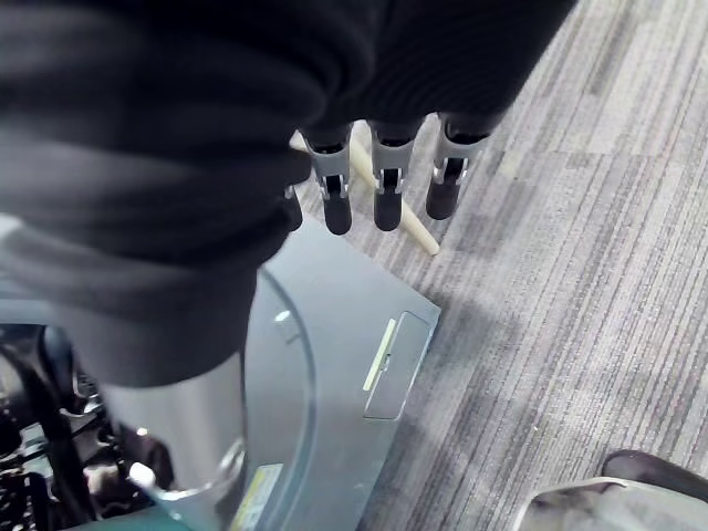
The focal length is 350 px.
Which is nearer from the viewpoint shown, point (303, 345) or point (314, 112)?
point (314, 112)

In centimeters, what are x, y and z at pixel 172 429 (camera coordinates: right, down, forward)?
(-3.3, 3.0, 7.1)

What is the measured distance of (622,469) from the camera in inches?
14.21

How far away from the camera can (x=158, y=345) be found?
0.199 ft

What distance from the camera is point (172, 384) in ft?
0.215

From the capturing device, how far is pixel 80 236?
0.050 meters

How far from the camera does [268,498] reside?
0.333 m

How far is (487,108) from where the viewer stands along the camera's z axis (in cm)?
8.9

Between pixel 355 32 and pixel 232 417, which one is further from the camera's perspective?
pixel 232 417

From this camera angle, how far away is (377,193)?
0.177 meters

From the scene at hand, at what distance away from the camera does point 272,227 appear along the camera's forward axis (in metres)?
0.065

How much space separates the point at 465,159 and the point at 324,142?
5.7cm

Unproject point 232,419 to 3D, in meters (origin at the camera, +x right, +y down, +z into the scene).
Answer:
(-0.024, 0.031, 0.079)

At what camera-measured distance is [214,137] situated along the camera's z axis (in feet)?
0.161

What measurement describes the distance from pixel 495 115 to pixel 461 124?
0.051 feet

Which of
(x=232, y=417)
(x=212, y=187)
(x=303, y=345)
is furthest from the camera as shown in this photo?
(x=303, y=345)

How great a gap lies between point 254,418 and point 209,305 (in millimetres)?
263

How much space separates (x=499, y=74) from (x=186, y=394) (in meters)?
0.093

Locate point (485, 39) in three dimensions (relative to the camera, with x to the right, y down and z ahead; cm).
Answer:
(2.8, -4.5, 6.5)

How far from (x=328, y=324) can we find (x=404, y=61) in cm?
27.5

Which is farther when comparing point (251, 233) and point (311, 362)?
point (311, 362)

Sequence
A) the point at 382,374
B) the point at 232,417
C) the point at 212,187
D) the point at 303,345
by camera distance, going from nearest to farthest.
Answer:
the point at 212,187 → the point at 232,417 → the point at 303,345 → the point at 382,374
